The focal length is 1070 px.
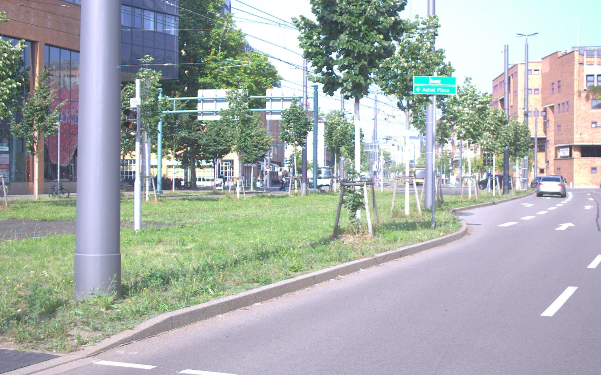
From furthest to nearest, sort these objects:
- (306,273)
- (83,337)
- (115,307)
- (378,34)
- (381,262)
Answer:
(378,34), (381,262), (306,273), (115,307), (83,337)

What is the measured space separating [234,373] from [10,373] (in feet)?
5.25

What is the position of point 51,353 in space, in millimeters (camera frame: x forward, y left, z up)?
(8381, 1928, -1317)

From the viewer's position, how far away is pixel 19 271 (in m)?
14.6

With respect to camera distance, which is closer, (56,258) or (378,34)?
(56,258)

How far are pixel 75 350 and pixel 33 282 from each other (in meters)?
4.75

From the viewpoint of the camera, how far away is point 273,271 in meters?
13.6

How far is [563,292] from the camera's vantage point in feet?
43.8

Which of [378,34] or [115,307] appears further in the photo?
[378,34]

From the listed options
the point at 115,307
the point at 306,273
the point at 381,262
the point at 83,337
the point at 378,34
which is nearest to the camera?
the point at 83,337

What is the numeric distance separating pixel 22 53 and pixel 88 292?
1066 inches

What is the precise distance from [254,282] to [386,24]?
8.34 metres

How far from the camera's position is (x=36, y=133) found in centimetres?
5963

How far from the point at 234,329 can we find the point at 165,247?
9519 mm

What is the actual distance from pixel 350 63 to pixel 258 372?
12226 mm

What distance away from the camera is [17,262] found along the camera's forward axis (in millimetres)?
16386

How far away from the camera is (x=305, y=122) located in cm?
6782

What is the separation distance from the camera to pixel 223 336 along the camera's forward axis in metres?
9.42

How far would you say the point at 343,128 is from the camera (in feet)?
258

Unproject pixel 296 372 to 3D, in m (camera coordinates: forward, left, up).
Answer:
(7.97, 0.01, -1.40)

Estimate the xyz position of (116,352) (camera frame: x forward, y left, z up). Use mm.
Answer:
(8567, 1456, -1341)

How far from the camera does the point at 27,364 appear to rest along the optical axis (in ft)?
25.7

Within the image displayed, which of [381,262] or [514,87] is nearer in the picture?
[381,262]
